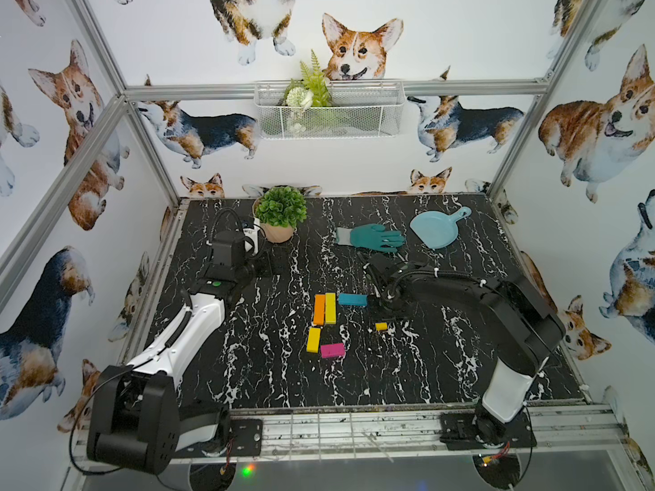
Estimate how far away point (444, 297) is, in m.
0.600
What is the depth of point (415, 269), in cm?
70.2
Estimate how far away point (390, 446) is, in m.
0.746
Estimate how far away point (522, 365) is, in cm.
49.2
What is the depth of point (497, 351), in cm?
51.9
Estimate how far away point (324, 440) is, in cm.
75.7
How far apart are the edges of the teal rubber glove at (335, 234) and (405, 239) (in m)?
0.229
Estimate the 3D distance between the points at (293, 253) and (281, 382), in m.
0.391
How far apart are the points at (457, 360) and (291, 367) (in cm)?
42.8
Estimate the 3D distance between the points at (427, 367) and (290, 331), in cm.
36.6
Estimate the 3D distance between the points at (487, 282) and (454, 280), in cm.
6.0
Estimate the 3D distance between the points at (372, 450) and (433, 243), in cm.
62.5
